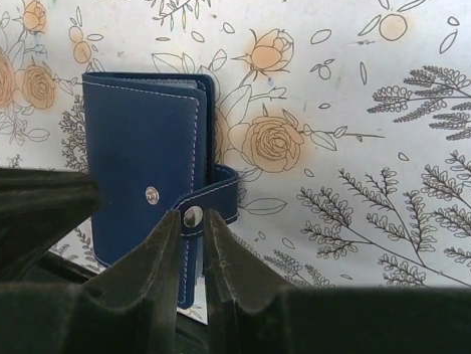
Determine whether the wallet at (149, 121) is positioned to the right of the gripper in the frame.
no
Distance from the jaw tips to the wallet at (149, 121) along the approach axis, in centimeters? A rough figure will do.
The wallet at (149, 121): 5 cm.
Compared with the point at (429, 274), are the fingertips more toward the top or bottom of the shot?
The fingertips are closer to the top edge than the point at (429, 274).
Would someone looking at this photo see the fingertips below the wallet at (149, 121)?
Yes.
